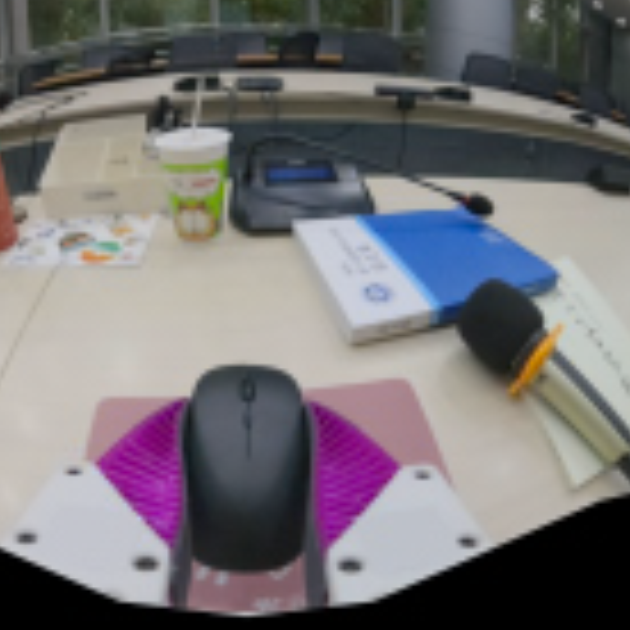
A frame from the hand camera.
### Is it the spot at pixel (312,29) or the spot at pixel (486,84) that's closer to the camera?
the spot at pixel (486,84)

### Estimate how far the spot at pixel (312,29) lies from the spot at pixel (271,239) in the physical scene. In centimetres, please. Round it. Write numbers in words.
five hundred twenty-six centimetres

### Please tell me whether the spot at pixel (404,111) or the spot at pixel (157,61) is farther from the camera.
the spot at pixel (157,61)

